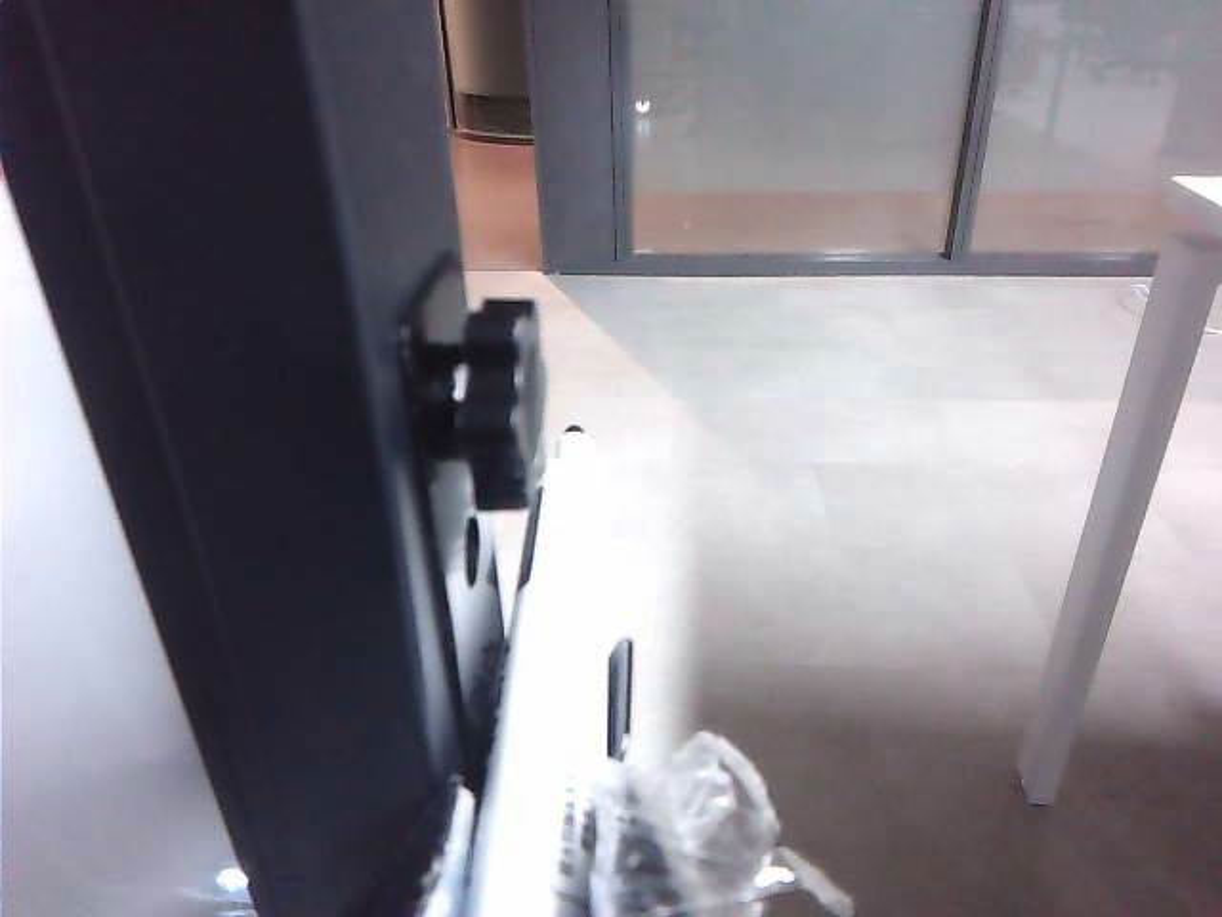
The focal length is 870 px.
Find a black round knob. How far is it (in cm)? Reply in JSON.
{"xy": [499, 419], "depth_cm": 8.5}
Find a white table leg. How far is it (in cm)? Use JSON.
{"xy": [1190, 262], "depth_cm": 70.9}
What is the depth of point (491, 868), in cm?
8.8
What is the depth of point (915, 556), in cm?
143.3
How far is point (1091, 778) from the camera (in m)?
1.09
